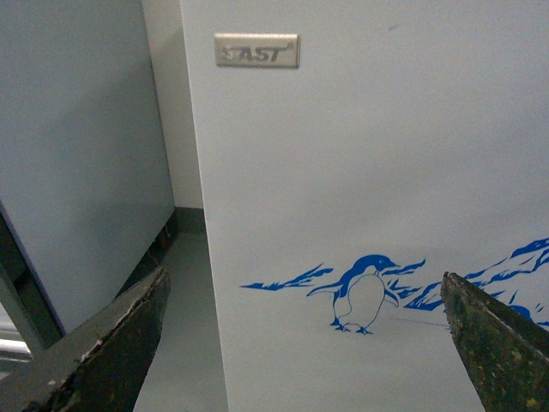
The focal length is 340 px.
Input: how far the penguin decal @ (365, 292) from the surface at (347, 21)
Output: ~27.1 centimeters
Input: Who's farther from the camera here, the surface at (108, 318) or the surface at (347, 21)?
Output: the surface at (347, 21)
Input: Estimate how far from the lens the surface at (389, 172) is.
Output: ~30.8 centimeters
Input: Where along the depth axis is the penguin decal @ (365, 292), counting from the camera?
Output: ~38.5 centimeters
Input: Estimate how far from the lens the surface at (135, 367) is.
Output: ~8.2 centimeters
Input: Which of these is closer to the viewer: the surface at (393, 227) or the surface at (437, 39)?
Output: the surface at (437, 39)
Input: Compute the depth of the surface at (322, 305) in camera coordinates.
Output: ~40.5 centimeters
